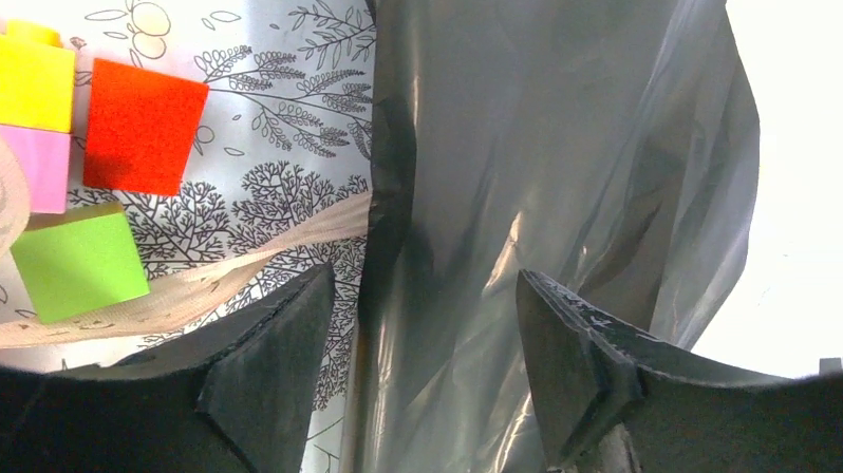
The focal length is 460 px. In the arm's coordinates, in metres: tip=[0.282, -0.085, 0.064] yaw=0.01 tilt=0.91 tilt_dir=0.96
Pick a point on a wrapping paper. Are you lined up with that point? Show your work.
Wrapping paper: pixel (260, 32)
Spot straight below the gripper: (348, 250)
Error right in the picture ≈ -0.032 m
Error up in the picture ≈ 0.083 m
Picture right, in the arm's axes = (cos(yaw), sin(yaw)) = (cos(0.01), sin(0.01)) = (1.000, 0.010)
Picture up, in the arm's axes = (-sin(yaw), cos(yaw)) = (-0.010, 1.000)
Move = error right · picture right + error up · picture up = -0.032 · (1.000, 0.010) + 0.083 · (-0.010, 1.000) = (-0.033, 0.083) m
Goal = tip + move = (0.282, -0.085) + (-0.033, 0.083) = (0.249, -0.002) m
Distance to move = √((-0.033)² + 0.083²) = 0.089 m
Lined up (within 0.02 m)? 0.089 ≥ 0.02, so no
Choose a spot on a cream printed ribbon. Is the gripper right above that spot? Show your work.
Cream printed ribbon: pixel (188, 292)
Spot straight below the gripper: (348, 250)
Error right in the picture ≈ -0.063 m
Error up in the picture ≈ -0.003 m
Picture right, in the arm's axes = (cos(yaw), sin(yaw)) = (cos(0.01), sin(0.01)) = (1.000, 0.010)
Picture up, in the arm's axes = (-sin(yaw), cos(yaw)) = (-0.010, 1.000)
Move = error right · picture right + error up · picture up = -0.063 · (1.000, 0.010) + (-0.003) · (-0.010, 1.000) = (-0.063, -0.004) m
Goal = tip + move = (0.282, -0.085) + (-0.063, -0.004) = (0.219, -0.089) m
Distance to move = √((-0.063)² + (-0.004)²) = 0.063 m
Lined up (within 0.02 m)? 0.063 ≥ 0.02, so no
